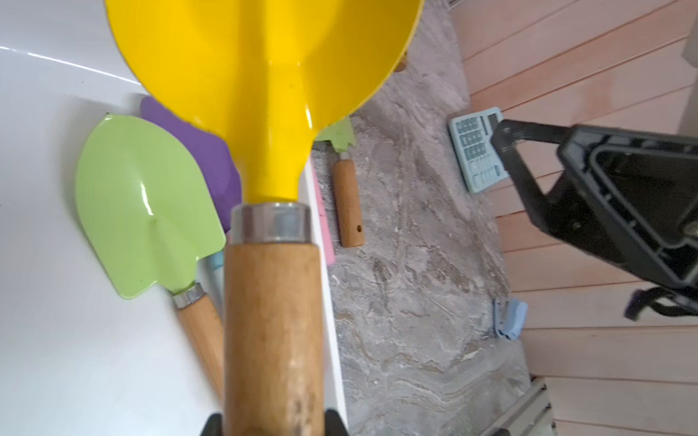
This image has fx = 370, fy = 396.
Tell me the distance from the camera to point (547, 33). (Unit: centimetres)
about 72.7 centimeters

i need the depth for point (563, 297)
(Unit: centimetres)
about 72.0 centimeters

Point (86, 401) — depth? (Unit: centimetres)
about 17.2 centimeters

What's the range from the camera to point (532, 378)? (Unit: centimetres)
about 71.8 centimeters

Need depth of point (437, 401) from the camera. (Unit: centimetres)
about 44.7 centimeters

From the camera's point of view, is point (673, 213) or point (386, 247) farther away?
point (386, 247)

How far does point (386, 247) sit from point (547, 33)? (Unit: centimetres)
about 53.6 centimeters

